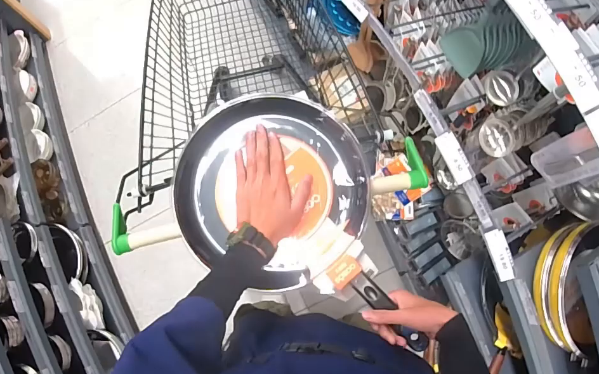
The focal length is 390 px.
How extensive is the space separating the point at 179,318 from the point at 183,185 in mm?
219

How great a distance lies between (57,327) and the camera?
1090 mm

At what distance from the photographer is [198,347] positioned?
0.414 m

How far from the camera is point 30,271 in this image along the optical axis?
44.13 inches

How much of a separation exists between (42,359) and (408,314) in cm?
102.9

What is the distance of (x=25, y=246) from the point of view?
114.2cm

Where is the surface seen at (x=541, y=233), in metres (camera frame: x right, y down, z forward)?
(0.693, 0.099, 0.968)

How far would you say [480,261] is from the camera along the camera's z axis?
1.004m

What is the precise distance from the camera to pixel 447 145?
74.2cm

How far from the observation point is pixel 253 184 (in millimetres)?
580

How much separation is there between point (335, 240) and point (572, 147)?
41.3cm

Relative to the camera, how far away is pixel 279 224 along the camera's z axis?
0.573 meters

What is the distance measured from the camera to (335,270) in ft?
1.794

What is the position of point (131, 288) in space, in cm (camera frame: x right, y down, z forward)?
(-74.0, 42.2, 156.5)

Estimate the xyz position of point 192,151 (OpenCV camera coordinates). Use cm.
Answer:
(-16.1, -5.8, 58.4)
